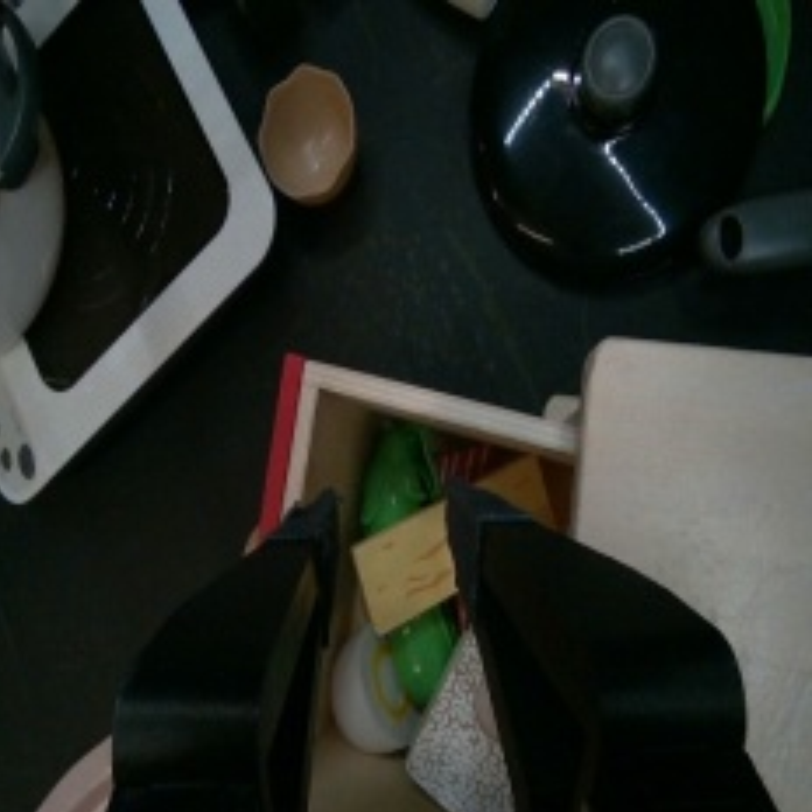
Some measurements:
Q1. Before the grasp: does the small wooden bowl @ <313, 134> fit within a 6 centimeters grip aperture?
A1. yes

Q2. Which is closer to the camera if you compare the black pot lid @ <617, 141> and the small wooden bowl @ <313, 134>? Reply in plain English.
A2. The black pot lid is closer.

